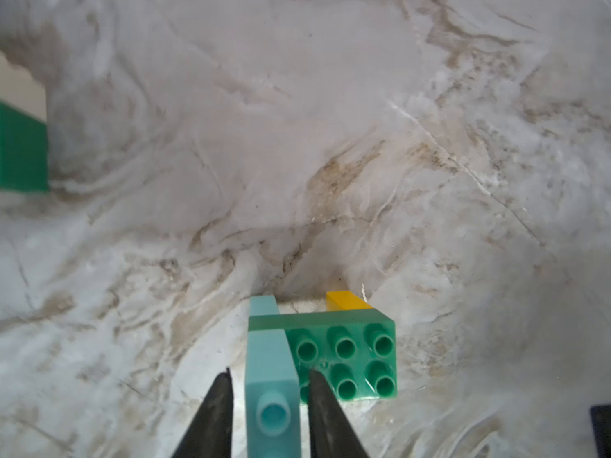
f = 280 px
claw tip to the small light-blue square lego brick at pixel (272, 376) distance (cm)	2.0
